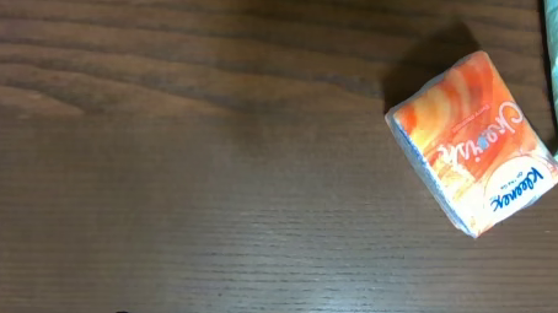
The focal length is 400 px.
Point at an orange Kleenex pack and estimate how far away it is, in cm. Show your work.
Pixel: (486, 165)
Edge pixels: (431, 81), (515, 211)
Span in pixels = √((515 - 431)² + (211 - 81)²) = 155 px
Actual span ≈ 7.2 cm
Distance from the camera = focal length · actual span / span in pixels = 400 · 7.2 / 155 = 18.6 cm
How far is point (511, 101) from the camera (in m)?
0.179
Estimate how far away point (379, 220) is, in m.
0.216
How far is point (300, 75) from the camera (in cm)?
20.4
